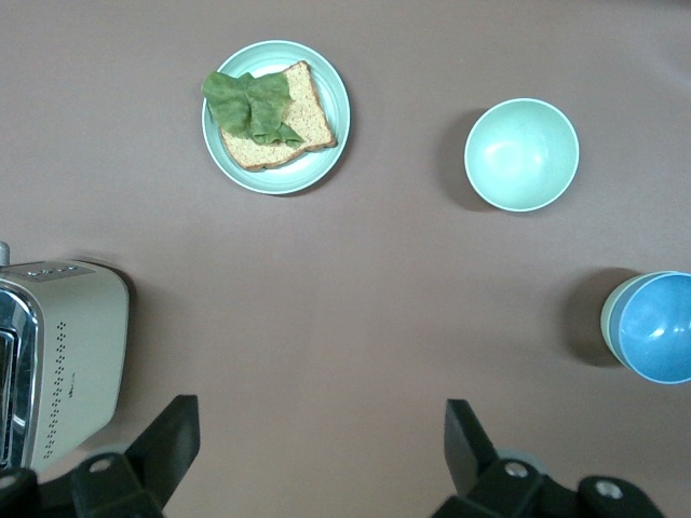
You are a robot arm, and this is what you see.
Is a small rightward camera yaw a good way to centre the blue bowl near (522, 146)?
yes

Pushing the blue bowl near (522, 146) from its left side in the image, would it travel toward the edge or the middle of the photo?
the edge

